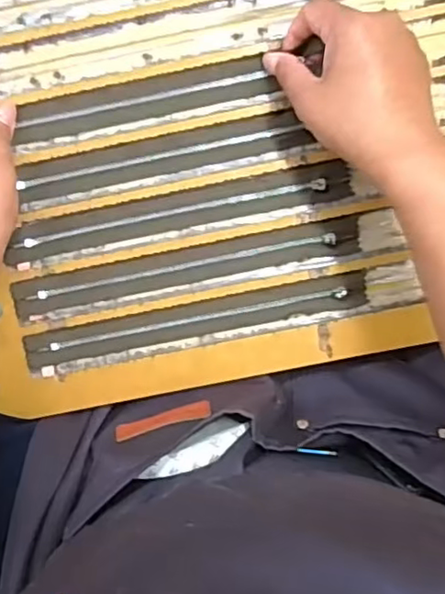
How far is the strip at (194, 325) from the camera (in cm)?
46.7
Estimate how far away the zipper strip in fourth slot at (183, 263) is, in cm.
46.0
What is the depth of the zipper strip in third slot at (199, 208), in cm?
45.4
